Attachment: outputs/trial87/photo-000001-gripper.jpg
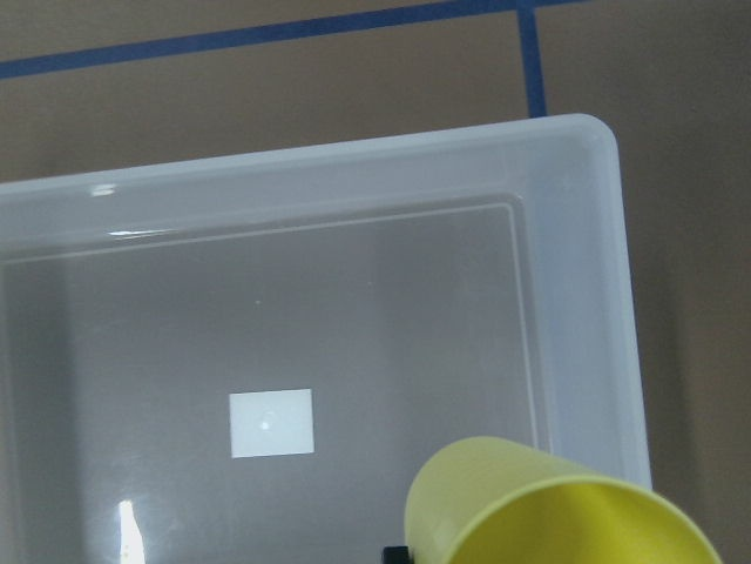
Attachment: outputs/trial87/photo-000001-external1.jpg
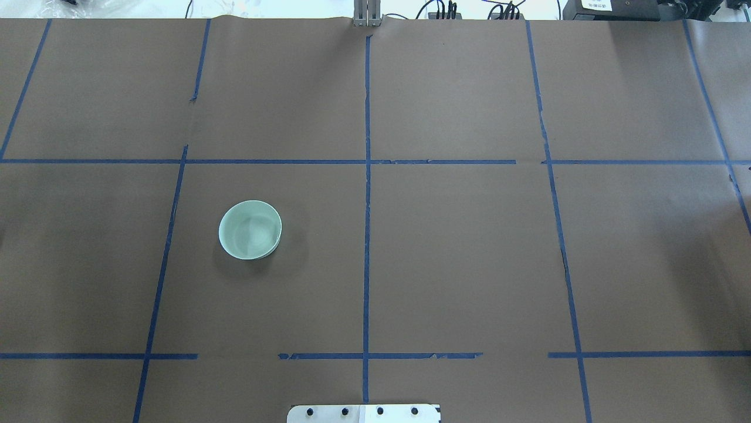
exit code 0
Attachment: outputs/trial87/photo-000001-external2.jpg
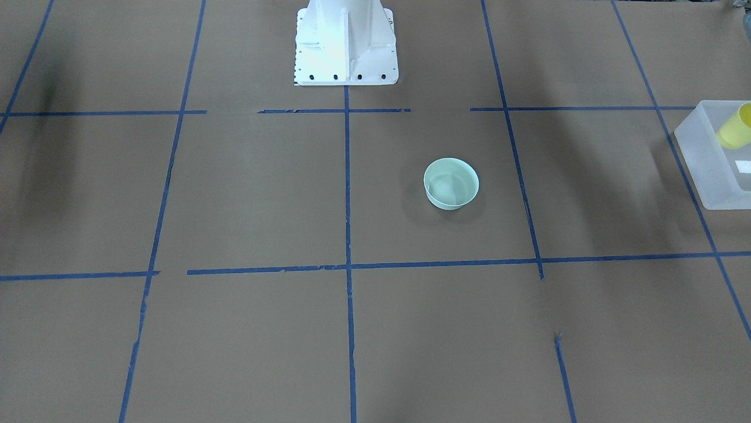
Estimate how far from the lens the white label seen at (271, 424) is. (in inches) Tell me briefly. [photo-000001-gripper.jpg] That's 11.8 inches.
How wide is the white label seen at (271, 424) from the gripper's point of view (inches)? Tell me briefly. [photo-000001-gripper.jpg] About 1.8 inches across.
